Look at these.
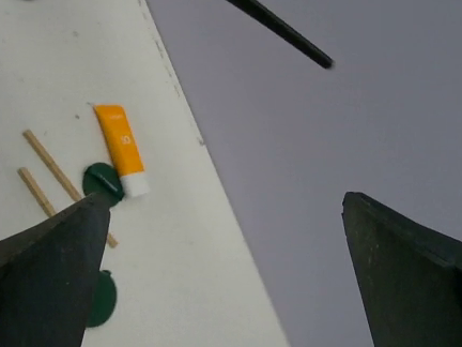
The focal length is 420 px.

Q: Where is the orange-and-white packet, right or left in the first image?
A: left
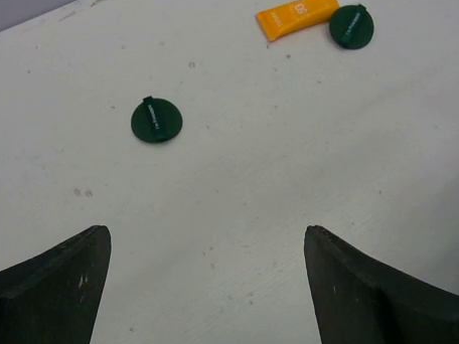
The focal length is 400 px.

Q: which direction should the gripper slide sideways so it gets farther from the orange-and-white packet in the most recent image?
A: left
